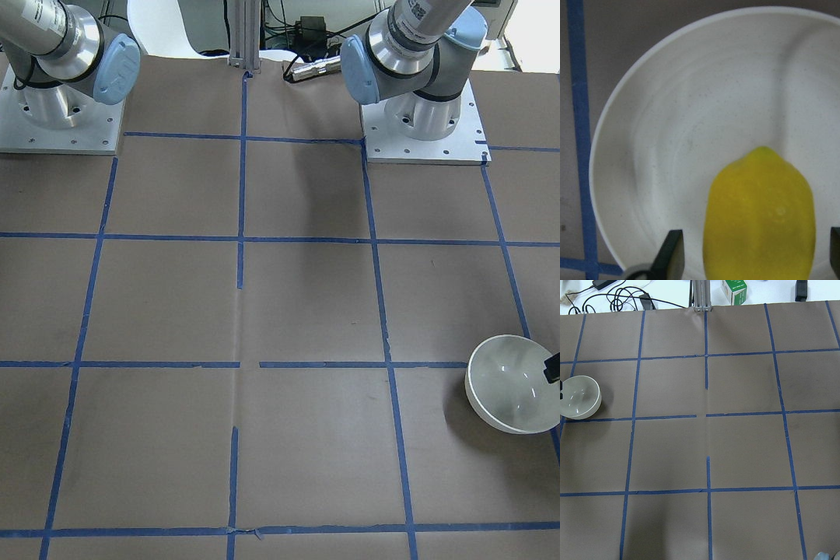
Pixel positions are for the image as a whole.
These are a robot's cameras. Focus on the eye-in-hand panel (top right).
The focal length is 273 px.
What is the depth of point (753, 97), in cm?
15.9
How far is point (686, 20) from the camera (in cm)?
15.4
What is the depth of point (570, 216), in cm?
19.3
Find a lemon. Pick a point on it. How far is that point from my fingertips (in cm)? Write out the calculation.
Where the fingertips would meet: at (755, 237), depth ≈ 16.0 cm
Lemon: at (759, 216), depth ≈ 11.9 cm
Forward = object depth − fingertip depth = 11.9 − 16.0 = -4.1 cm
Right of the fingertips ≈ -0.2 cm
Down from the fingertips ≈ -2.5 cm
Total distance = √(forward² + right² + down²) = √((-4.1)² + (-0.2)² + (-2.5)²) = 4.8 cm
